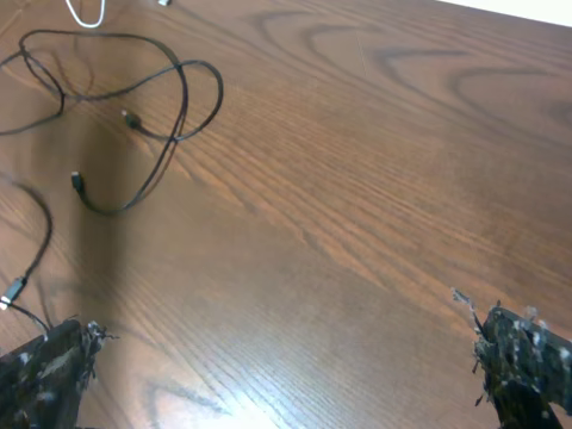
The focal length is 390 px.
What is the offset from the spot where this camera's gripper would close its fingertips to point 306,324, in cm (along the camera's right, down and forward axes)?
(2.3, 7.6, 29.2)

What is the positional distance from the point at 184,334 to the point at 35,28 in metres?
0.67

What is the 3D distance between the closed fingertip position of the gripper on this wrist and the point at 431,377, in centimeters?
30.1

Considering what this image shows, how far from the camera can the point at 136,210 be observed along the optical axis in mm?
494

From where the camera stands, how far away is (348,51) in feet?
1.61

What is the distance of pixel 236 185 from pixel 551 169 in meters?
0.33

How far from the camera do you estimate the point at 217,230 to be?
0.45 metres

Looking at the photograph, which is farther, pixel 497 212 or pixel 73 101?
pixel 73 101

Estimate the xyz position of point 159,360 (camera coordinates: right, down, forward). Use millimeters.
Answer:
(-138, 158, 415)

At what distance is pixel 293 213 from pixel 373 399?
20.0 centimetres

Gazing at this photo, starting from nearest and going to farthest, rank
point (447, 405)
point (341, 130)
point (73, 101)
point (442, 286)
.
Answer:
point (447, 405) < point (442, 286) < point (341, 130) < point (73, 101)

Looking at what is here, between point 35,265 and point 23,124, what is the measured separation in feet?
0.86

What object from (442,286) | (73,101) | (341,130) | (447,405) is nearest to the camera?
(447,405)

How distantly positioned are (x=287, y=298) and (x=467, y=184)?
21.6 centimetres

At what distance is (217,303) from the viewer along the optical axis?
42.0 centimetres

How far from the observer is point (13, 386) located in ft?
0.22

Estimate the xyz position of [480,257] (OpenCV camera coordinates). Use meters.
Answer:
(0.182, 0.041, 0.366)

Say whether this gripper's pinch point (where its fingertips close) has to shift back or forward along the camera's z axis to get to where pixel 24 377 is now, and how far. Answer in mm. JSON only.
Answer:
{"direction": "back", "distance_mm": 25}

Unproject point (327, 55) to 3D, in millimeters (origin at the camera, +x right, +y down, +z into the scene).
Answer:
(53, -205, 499)

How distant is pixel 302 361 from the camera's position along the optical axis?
0.38 m

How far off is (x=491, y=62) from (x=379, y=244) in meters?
0.24

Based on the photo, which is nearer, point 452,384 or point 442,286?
point 452,384

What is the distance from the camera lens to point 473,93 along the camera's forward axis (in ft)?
1.40

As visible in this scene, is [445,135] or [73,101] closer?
[445,135]

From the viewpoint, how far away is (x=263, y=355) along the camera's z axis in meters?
0.39

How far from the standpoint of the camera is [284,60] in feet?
1.69

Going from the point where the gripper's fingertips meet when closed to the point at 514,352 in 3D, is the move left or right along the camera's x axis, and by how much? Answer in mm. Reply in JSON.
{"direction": "right", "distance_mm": 50}
